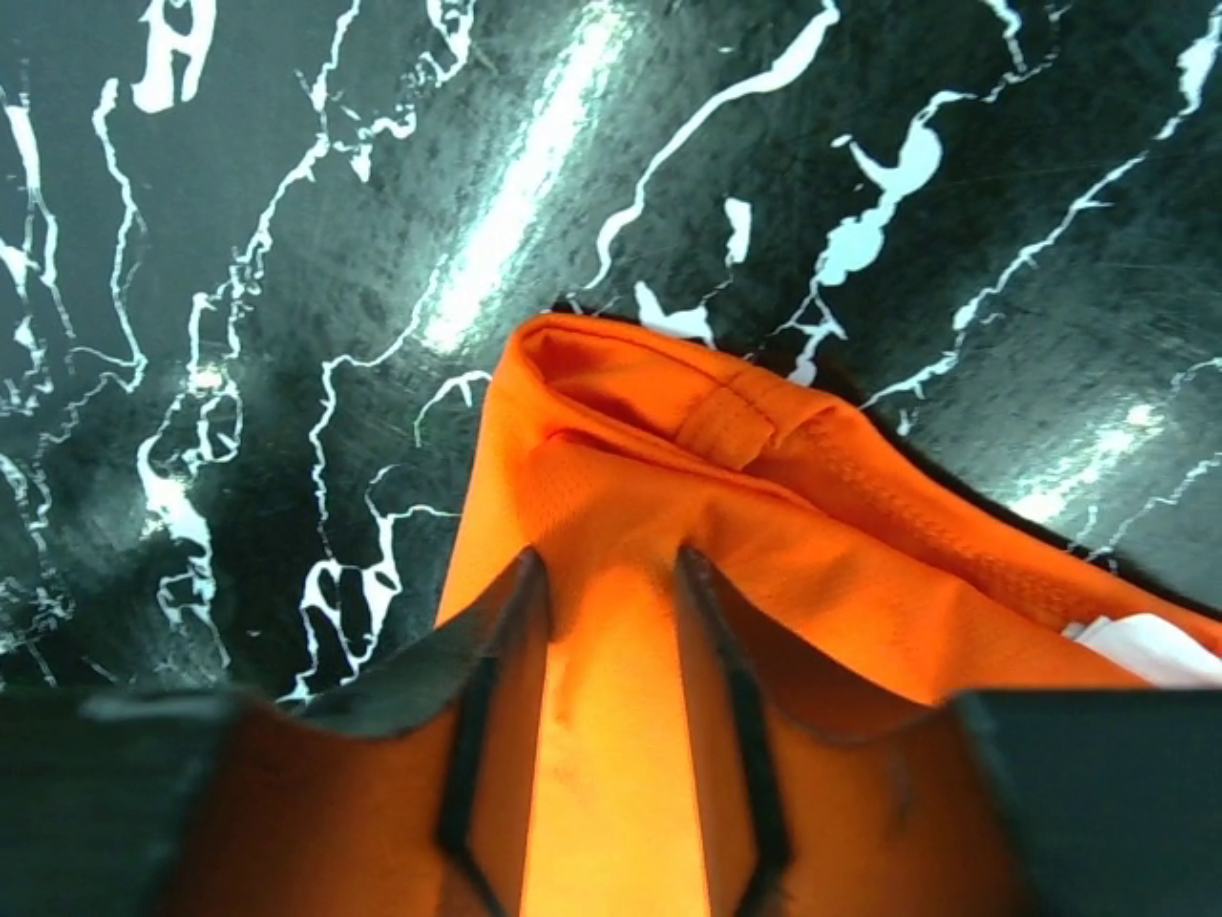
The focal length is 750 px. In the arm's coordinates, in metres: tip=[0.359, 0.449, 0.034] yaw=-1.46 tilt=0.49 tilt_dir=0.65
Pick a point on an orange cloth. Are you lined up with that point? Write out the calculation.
Orange cloth: pixel (634, 444)
Going straight down, the gripper lands at: (609, 564)
Error right in the picture: about 0.004 m
Error up in the picture: about 0.024 m
Picture right, in the arm's axes = (cos(yaw), sin(yaw)) = (cos(-1.46), sin(-1.46)) = (0.111, -0.994)
Picture up, in the arm's axes = (-sin(yaw), cos(yaw)) = (0.994, 0.111)
Move = error right * picture right + error up * picture up = 0.004 * (0.111, -0.994) + 0.024 * (0.994, 0.111) = (0.024, -0.001) m
Target = tip + move = (0.359, 0.449) + (0.024, -0.001) = (0.383, 0.448) m
Length of the move = sqrt(0.024^2 + (-0.001)^2) = 0.024 m
Lined up (within 0.02 m)? 0.024 >= 0.02, so no
